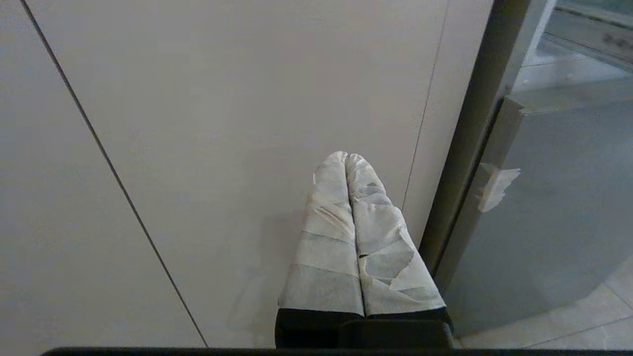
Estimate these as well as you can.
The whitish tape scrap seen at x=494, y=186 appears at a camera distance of 513 mm.
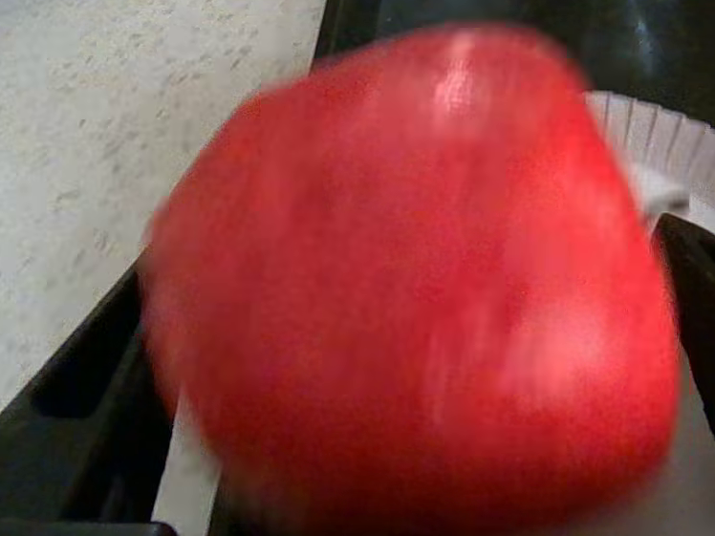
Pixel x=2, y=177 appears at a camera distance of 212 mm.
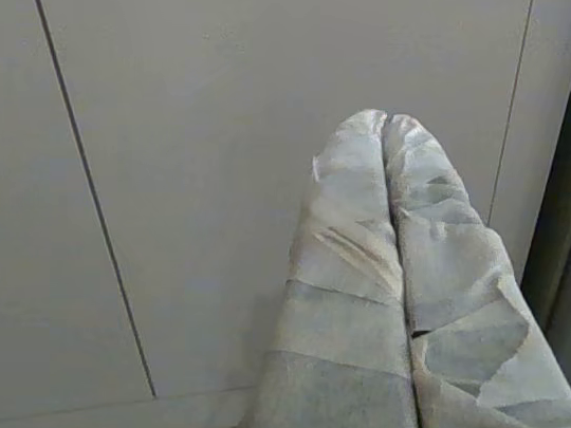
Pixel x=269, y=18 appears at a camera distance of 630 mm.
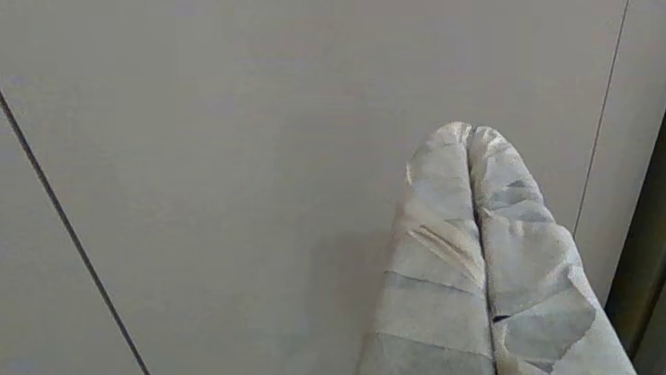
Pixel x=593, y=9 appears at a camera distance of 461 mm.
